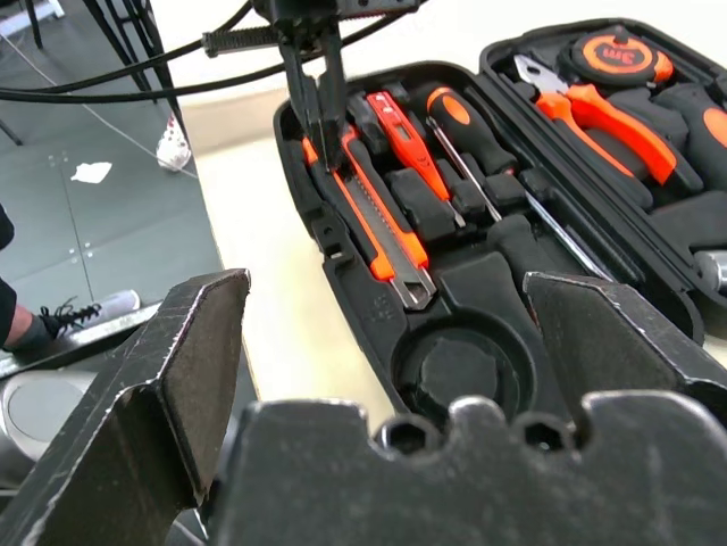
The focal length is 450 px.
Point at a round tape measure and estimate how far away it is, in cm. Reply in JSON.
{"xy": [611, 57], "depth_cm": 30.5}
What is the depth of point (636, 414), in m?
0.051
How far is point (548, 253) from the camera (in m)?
0.228
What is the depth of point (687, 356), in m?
0.061
